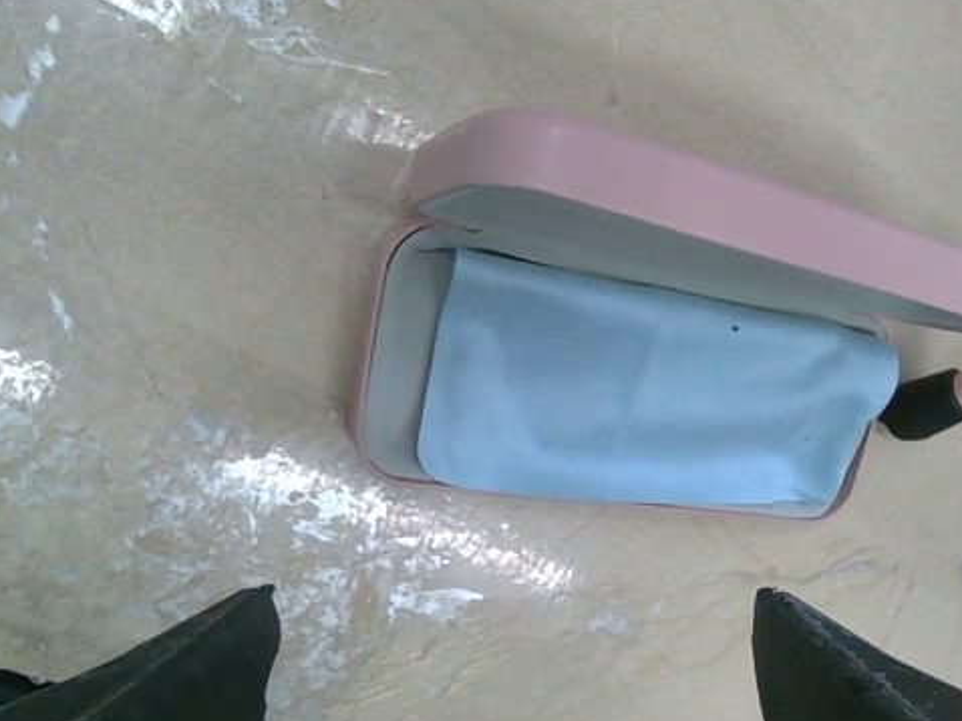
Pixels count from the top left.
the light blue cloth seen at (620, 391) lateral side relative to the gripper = right
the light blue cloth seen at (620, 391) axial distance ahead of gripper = 3.7 inches
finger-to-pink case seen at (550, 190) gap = 2.8 inches
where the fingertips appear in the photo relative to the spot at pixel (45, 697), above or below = above
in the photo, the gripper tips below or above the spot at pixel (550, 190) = below
